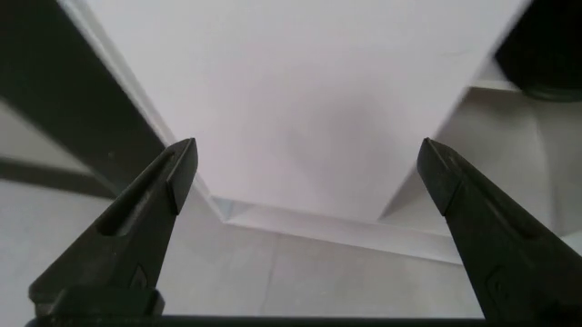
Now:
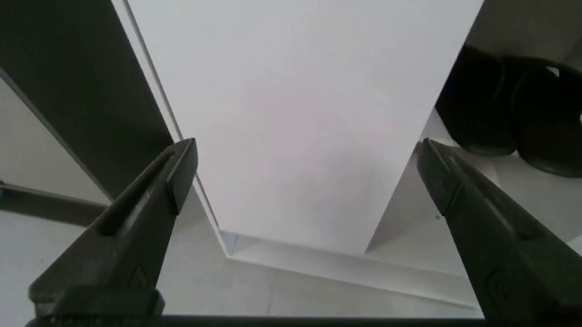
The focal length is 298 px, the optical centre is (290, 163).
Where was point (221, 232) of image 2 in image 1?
[214, 199]
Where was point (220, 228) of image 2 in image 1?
[212, 195]
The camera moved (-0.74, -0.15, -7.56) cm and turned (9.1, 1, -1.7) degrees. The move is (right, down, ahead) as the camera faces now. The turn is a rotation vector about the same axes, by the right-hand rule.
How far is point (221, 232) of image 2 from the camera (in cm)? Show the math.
In image 1: (214, 199)
Lens distortion: small
Without the rotation = (214, 199) rotated by (-9.1, -1, 1.7) degrees = (204, 246)
Parallax in x = 204 - 221 = -17 px
Pixels from centre = 204 - 290 = -86 px
Depth = (focal length * move right - pixels from centre * move ahead) / parallax = (298 * (-0.74) - (-86) * (-7.56)) / (-17) = (-220.52 - 650.16) / (-17) = -870.68 / (-17) = 51.2 cm
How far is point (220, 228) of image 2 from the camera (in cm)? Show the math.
In image 1: (212, 195)
Lens distortion: small
Without the rotation = (212, 195) rotated by (-9.1, -1, 1.7) degrees = (202, 242)
Parallax in x = 202 - 220 = -18 px
Pixels from centre = 202 - 290 = -88 px
Depth = (focal length * move right - pixels from centre * move ahead) / parallax = (298 * (-0.74) - (-88) * (-7.56)) / (-18) = (-220.52 - 665.28) / (-18) = -885.8 / (-18) = 49.2 cm
